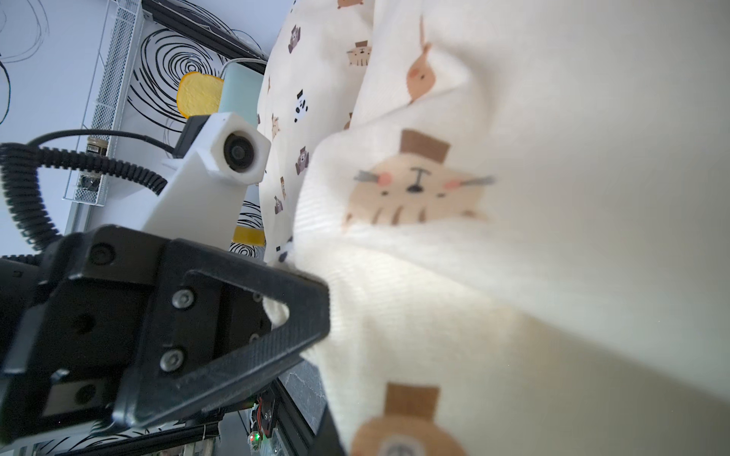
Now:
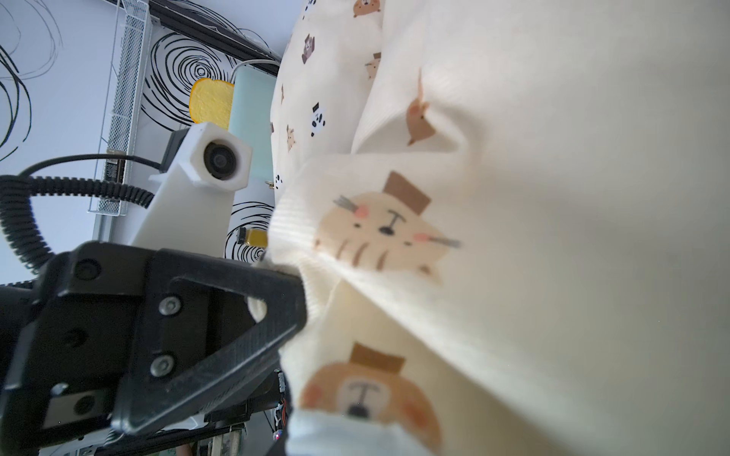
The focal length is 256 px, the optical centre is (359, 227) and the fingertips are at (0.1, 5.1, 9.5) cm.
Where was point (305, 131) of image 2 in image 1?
[289, 118]
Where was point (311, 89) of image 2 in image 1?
[296, 77]
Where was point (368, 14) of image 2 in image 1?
[351, 6]
